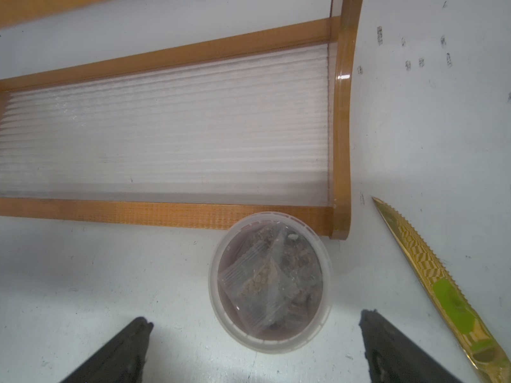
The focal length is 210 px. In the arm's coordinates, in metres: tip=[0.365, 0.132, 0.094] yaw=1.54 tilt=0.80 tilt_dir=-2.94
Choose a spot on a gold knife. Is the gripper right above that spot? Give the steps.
Gold knife: at (437, 289)
Where the gripper would land: (272, 299)
Gap right in the picture ≈ 0.118 m
Gap up in the picture ≈ 0.011 m
Picture right, in the arm's axes = (cos(yaw), sin(yaw)) = (cos(1.54), sin(1.54)) = (0.031, 1.000)
Picture up, in the arm's axes = (-sin(yaw), cos(yaw)) = (-1.000, 0.031)
Move = gap right × picture right + gap up × picture up = 0.118 × (0.031, 1.000) + 0.011 × (-1.000, 0.031) = (-0.007, 0.118) m
New position = tip + move = (0.365, 0.132) + (-0.007, 0.118) = (0.358, 0.250) m
Length of the move = √((-0.007)² + 0.118²) = 0.118 m
Lined up (within 0.02 m)? 0.118 ≥ 0.02, so no
